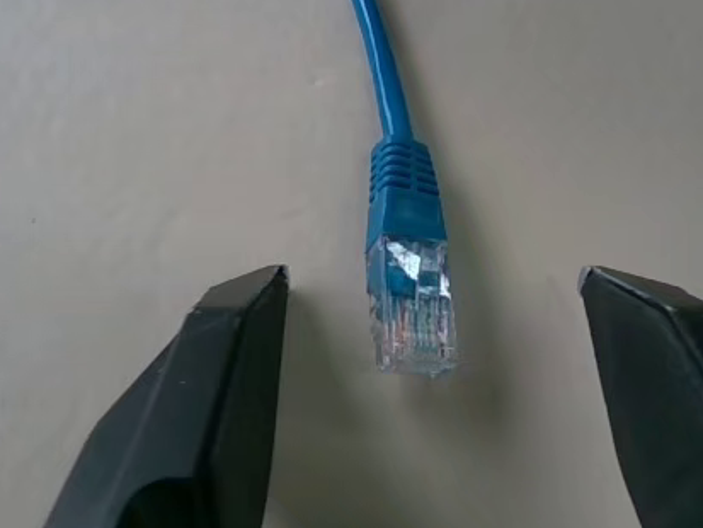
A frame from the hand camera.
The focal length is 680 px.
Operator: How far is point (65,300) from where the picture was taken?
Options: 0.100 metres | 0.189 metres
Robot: 0.100 metres
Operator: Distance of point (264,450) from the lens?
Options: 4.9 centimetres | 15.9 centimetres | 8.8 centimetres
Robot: 8.8 centimetres
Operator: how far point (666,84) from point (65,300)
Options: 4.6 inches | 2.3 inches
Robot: 4.6 inches
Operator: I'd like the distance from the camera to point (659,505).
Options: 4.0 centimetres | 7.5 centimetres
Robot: 7.5 centimetres
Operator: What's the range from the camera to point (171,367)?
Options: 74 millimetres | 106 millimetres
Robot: 74 millimetres
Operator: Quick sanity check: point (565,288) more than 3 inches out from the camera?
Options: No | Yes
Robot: Yes
